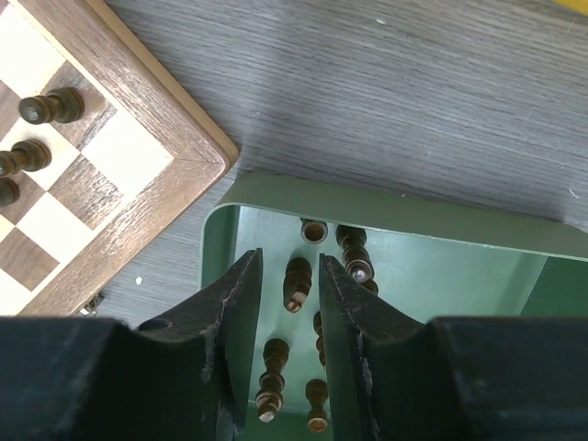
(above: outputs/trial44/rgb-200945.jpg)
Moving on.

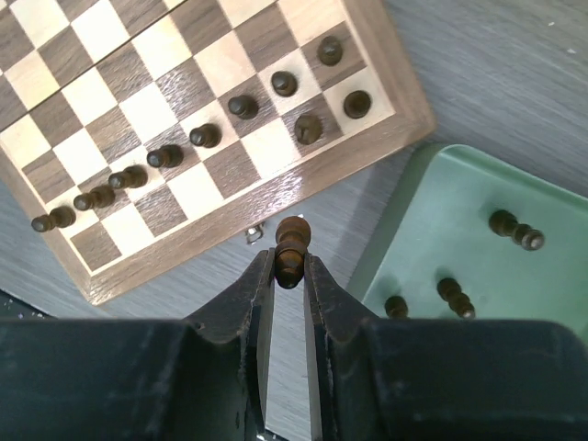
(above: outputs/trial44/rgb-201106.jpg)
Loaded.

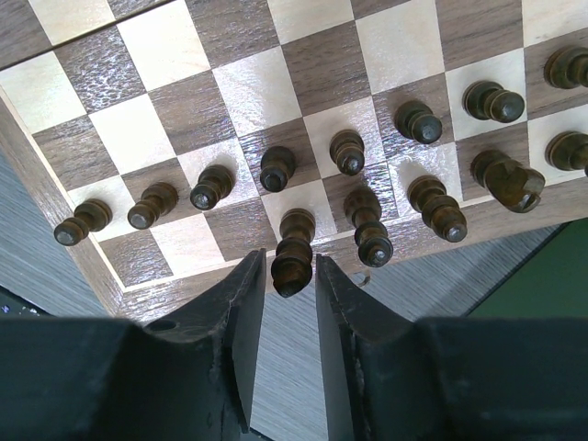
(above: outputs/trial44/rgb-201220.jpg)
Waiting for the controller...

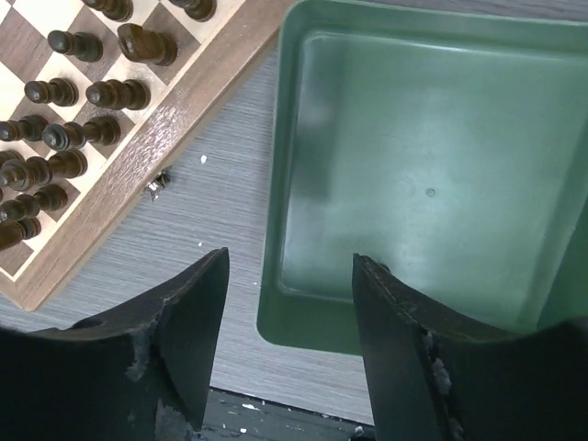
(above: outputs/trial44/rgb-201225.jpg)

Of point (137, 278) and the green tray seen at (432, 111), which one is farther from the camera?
Point (137, 278)
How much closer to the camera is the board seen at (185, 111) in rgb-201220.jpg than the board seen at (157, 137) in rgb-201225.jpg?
2.3in
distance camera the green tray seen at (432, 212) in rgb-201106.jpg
About 10.2in
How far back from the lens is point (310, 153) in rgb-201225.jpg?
About 9.1in
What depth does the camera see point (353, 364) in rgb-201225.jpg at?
About 11.1in
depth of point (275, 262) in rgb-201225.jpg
About 10.0in
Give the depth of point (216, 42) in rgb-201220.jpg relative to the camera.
About 5.7in
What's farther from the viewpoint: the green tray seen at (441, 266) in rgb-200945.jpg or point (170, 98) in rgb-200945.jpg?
The green tray seen at (441, 266) in rgb-200945.jpg
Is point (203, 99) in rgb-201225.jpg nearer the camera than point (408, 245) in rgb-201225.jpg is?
Yes
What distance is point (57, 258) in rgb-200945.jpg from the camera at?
About 7.8in
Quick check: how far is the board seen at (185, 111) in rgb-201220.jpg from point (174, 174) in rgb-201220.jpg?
About 1.2in
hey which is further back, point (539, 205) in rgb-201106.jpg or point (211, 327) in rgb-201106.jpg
Point (539, 205) in rgb-201106.jpg
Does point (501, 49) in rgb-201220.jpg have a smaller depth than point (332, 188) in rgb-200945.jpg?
Yes
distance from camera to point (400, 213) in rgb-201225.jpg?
About 9.4in
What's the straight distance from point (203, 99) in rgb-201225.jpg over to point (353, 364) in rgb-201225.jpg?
About 8.7in
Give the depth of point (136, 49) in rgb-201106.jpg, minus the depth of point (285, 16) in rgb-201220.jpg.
3.5in
